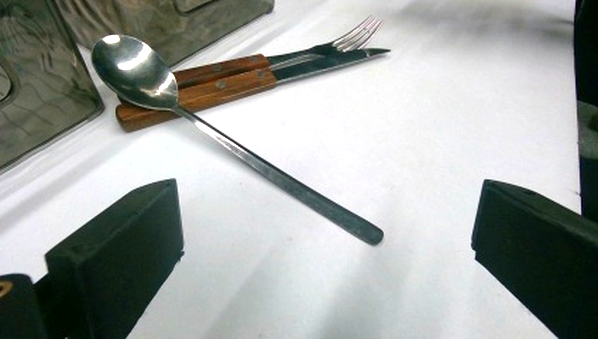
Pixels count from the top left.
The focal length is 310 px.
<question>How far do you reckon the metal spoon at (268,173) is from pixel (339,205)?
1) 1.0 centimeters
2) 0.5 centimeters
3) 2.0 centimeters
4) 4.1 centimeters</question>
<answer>4)</answer>
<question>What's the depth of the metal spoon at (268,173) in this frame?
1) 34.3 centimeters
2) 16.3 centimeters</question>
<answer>2)</answer>
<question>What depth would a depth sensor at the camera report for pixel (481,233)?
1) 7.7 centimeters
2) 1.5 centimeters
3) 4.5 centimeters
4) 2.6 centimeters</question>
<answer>1)</answer>
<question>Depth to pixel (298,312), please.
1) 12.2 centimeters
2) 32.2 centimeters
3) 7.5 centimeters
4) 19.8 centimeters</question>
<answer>1)</answer>
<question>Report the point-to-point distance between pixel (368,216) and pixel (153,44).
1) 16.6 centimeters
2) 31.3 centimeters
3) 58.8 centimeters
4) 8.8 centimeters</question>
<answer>1)</answer>
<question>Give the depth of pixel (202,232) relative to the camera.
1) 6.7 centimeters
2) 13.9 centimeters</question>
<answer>2)</answer>
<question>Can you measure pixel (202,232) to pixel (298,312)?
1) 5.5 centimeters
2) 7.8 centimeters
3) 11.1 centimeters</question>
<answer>1)</answer>
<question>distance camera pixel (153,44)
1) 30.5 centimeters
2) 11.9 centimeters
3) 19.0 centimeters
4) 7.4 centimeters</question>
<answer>3)</answer>
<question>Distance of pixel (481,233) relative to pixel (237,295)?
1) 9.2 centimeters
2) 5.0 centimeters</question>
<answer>1)</answer>
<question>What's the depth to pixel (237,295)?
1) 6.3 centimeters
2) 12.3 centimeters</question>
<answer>2)</answer>
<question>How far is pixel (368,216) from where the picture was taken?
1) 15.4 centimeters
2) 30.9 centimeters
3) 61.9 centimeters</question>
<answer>1)</answer>
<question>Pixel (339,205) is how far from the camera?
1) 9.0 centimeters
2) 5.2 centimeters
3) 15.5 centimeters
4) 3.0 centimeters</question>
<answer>3)</answer>
